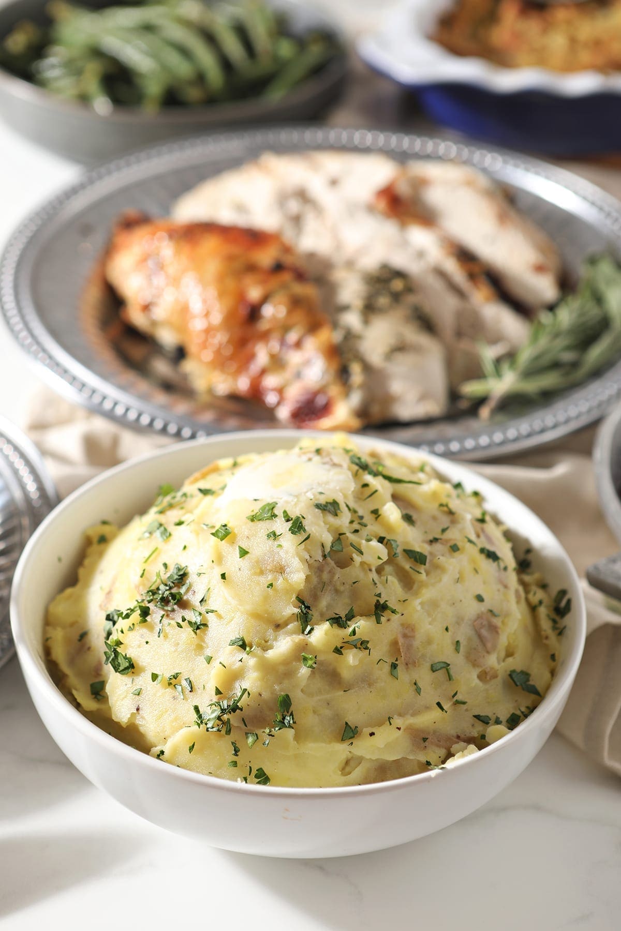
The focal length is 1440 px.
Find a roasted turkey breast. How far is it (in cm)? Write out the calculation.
Pixel: (232, 315)
Opposite edges: (118, 223), (358, 421)
Apparent size = sqrt((358 - 118)**2 + (421 - 223)**2) = 311 px
Physical size ~ 15.9 cm
Distance from the camera = focal length * physical size / apparent size = 1440 * 15.9 / 311 = 73.6 cm
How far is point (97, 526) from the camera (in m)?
0.537
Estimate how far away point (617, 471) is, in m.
0.614
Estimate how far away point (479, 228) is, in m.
0.817
